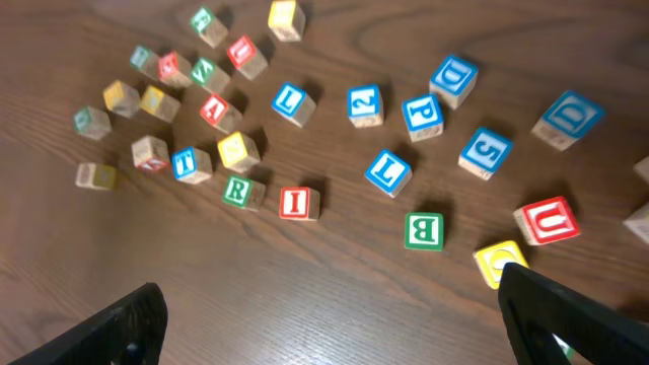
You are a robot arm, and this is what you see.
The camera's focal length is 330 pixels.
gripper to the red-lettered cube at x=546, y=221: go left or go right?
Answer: Confirmed: right.
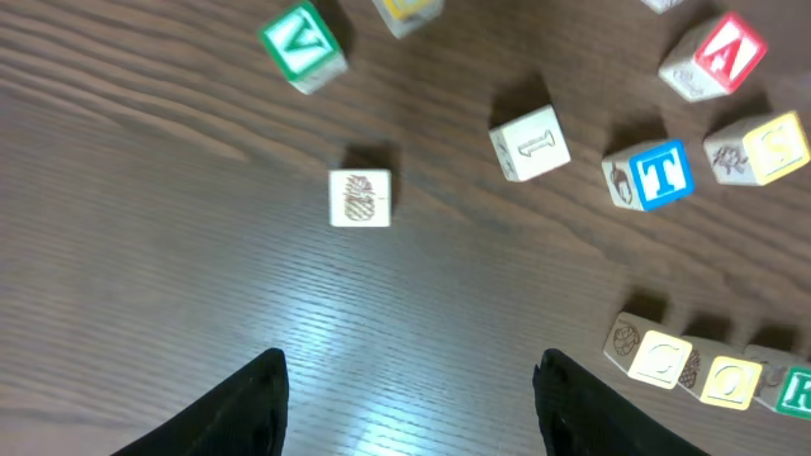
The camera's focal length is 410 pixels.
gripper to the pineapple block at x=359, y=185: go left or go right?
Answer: Confirmed: left.
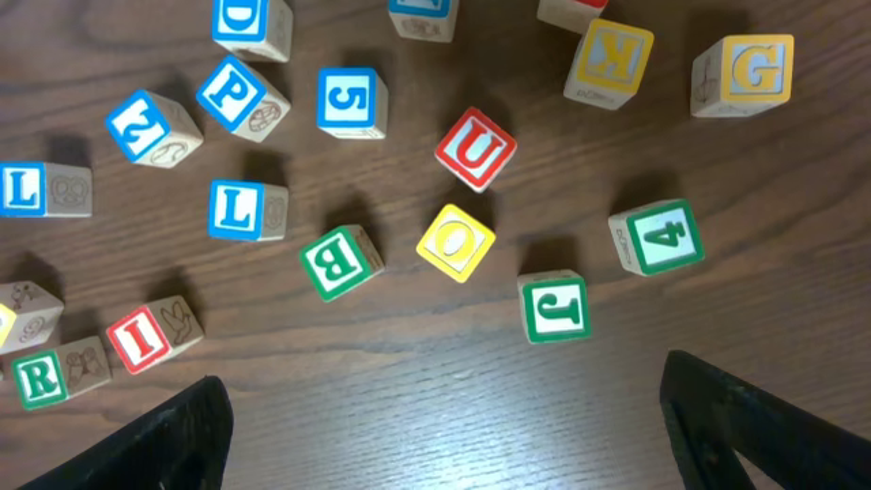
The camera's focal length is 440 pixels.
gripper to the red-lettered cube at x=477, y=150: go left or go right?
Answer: Confirmed: right.
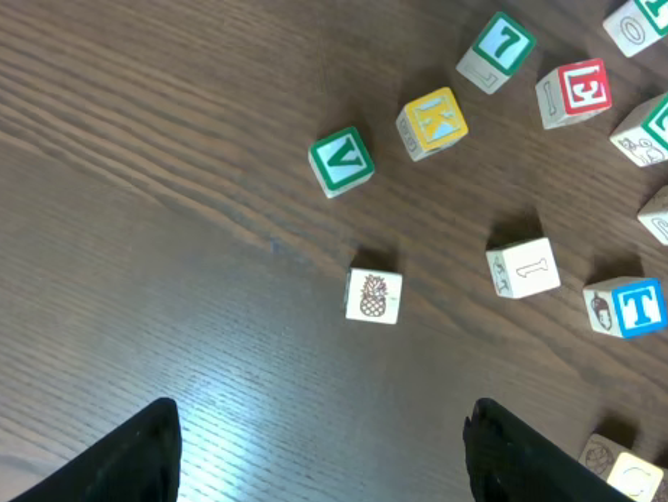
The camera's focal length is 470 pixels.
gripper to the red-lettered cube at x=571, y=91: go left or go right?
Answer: Confirmed: right.
